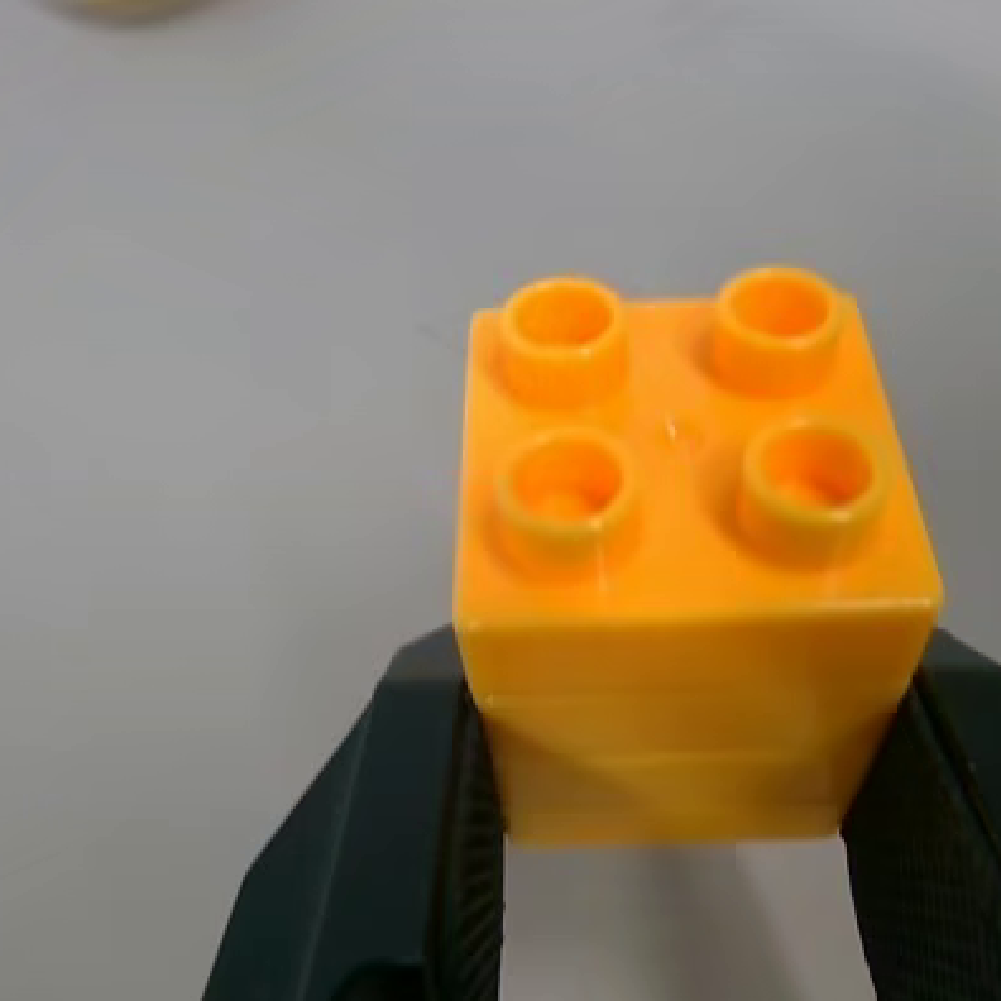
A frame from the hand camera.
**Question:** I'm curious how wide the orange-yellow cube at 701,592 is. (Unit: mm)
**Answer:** Somewhere near 32 mm.

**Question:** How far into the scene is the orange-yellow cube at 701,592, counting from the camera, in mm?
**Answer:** Around 66 mm.

